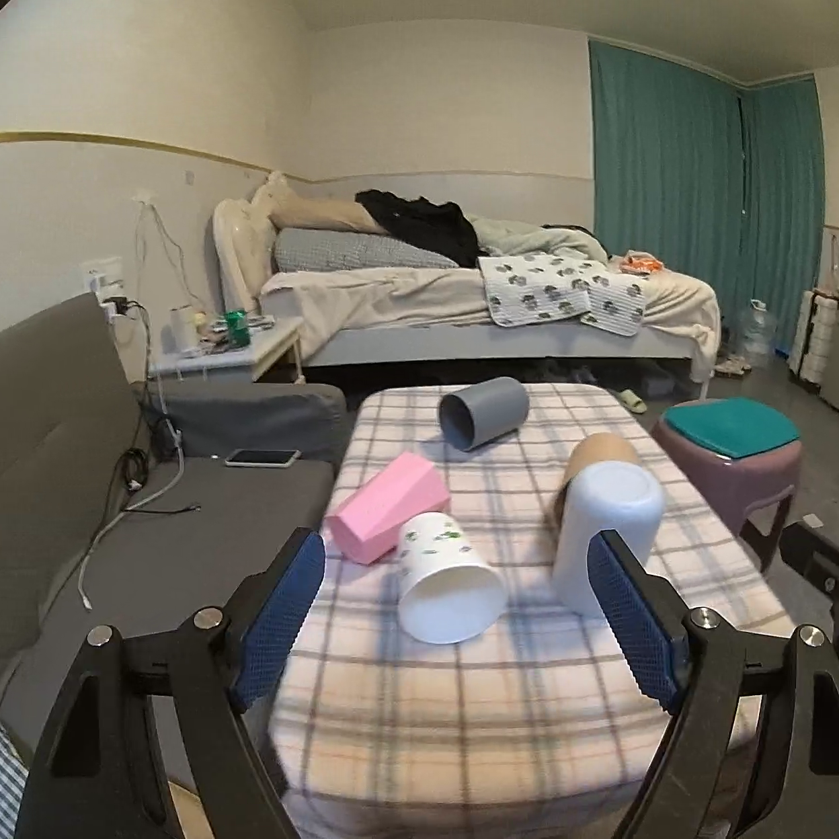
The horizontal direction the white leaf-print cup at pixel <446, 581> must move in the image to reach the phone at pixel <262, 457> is left.
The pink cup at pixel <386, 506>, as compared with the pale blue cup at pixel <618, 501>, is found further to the left in the image.
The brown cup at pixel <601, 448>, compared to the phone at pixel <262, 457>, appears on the right side in the image.
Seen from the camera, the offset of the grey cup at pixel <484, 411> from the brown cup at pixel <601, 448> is 10 cm left, 4 cm up and 12 cm forward.
